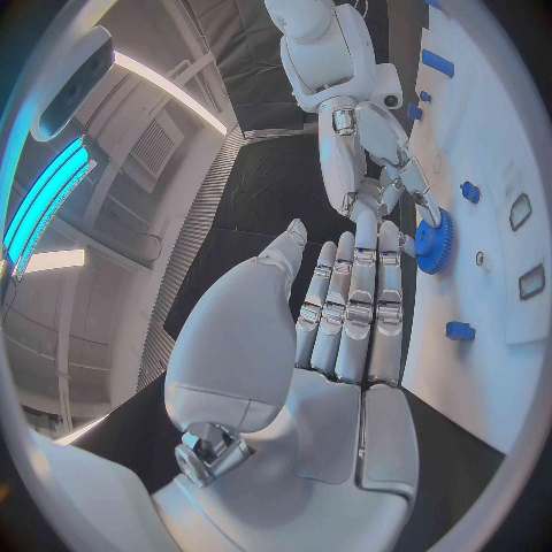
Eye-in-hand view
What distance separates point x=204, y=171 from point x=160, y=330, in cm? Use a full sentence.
Point x=204, y=171 and point x=160, y=330 are 144.9 cm apart.

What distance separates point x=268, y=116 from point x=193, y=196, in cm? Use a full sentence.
Point x=268, y=116 and point x=193, y=196 are 103.5 cm apart.

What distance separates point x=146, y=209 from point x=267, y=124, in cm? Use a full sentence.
Point x=146, y=209 and point x=267, y=124 are 171.4 cm apart.

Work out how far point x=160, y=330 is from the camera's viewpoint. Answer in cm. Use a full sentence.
The depth of point x=160, y=330 is 114.9 cm.

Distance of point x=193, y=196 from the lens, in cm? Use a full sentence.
Measured from the camera, point x=193, y=196 is 149.2 cm away.

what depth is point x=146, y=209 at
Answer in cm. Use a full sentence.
Point x=146, y=209 has a depth from the camera of 152.4 cm.

